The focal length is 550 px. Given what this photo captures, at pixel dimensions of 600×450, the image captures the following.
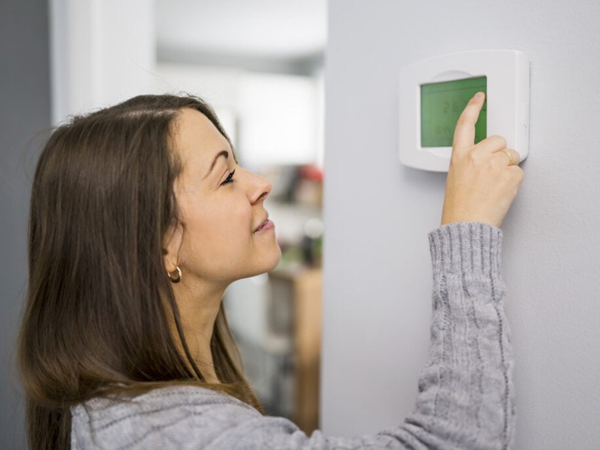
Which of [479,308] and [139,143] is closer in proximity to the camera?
[479,308]

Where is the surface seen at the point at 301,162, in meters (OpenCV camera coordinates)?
(0.01, -0.59, 5.14)

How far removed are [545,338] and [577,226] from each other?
0.13 m

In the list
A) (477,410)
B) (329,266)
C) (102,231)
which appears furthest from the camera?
(329,266)

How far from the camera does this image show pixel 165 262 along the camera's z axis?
0.76m

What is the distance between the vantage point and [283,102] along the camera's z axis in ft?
16.5

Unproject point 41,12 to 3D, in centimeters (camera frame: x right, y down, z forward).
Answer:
(-78, -64, 165)

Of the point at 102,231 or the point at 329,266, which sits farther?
the point at 329,266

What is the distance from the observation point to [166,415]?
0.63 m

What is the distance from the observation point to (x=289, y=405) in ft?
10.2

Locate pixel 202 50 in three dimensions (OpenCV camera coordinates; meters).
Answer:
(-0.92, -1.64, 5.18)

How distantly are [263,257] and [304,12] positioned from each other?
129 inches

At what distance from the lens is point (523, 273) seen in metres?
0.62

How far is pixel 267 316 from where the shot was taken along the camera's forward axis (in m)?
3.22

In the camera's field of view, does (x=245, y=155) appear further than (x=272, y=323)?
Yes

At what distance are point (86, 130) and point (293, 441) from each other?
1.62 ft

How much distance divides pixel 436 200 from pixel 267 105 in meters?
4.32

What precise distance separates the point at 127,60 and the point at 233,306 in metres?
2.12

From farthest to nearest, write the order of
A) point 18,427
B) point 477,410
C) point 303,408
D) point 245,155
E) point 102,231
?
point 245,155 → point 303,408 → point 18,427 → point 102,231 → point 477,410

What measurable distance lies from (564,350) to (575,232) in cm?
13

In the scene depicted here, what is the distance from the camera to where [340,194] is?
86cm

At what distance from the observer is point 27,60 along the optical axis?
64.1 inches

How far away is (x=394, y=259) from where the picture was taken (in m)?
0.78
